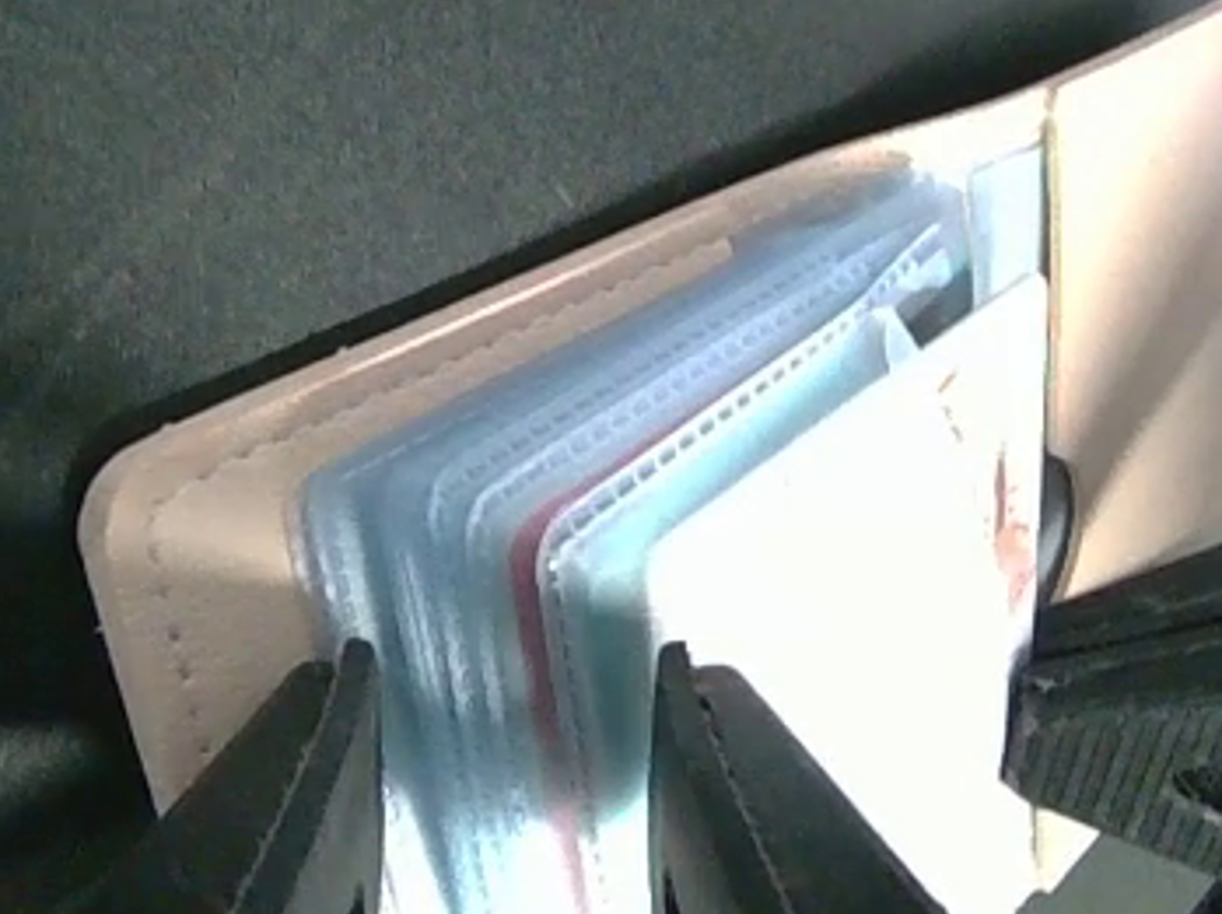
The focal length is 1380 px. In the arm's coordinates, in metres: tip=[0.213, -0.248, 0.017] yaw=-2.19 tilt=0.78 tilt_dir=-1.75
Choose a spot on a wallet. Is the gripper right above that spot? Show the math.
Wallet: at (1178, 292)
Where the gripper would land: (516, 735)
Gap right in the picture ≈ 0.104 m
Gap up in the picture ≈ 0.020 m
Picture right, in the arm's axes = (cos(yaw), sin(yaw)) = (cos(-2.19), sin(-2.19)) = (-0.580, -0.814)
Picture up, in the arm's axes = (-sin(yaw), cos(yaw)) = (0.814, -0.580)
Move = gap right × picture right + gap up × picture up = 0.104 × (-0.580, -0.814) + 0.020 × (0.814, -0.580) = (-0.044, -0.096) m
New position = tip + move = (0.213, -0.248) + (-0.044, -0.096) = (0.169, -0.344) m
Length of the move = √((-0.044)² + (-0.096)²) = 0.106 m
Lined up (within 0.02 m)? 0.106 ≥ 0.02, so no
